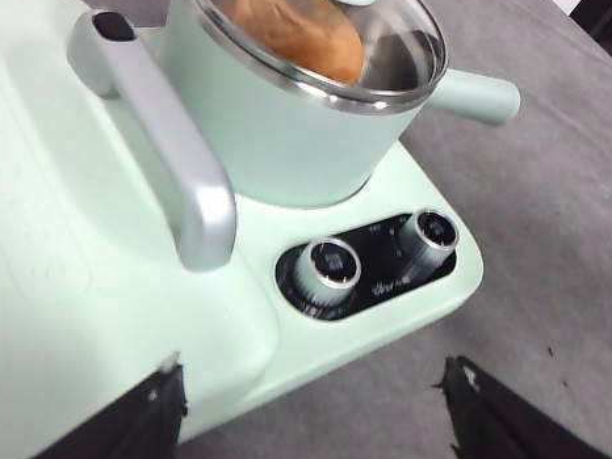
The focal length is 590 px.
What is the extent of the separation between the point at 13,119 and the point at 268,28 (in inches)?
5.39

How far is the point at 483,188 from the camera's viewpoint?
0.540m

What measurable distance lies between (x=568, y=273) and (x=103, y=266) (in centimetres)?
40.7

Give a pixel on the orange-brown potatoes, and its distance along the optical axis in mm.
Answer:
(288, 19), 331 mm

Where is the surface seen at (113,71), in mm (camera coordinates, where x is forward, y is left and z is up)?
(275, 88, 72)

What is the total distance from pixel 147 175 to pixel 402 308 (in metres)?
0.156

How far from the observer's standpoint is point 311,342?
11.78 inches

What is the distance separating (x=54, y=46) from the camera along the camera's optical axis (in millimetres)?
319

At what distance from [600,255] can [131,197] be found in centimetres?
44.5

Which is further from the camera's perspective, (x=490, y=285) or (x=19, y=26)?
(x=490, y=285)

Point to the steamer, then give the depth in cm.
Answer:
(269, 117), 29.7 cm

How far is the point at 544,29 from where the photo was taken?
810 mm

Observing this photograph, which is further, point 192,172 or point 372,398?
point 372,398

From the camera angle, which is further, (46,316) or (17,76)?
(17,76)

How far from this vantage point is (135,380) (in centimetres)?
22.7

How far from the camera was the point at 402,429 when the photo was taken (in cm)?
35.7

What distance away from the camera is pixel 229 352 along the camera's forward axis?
0.248 metres

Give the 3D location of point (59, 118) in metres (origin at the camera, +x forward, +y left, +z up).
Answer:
(0.289, 0.118, 0.053)

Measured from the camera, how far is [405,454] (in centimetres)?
34.8
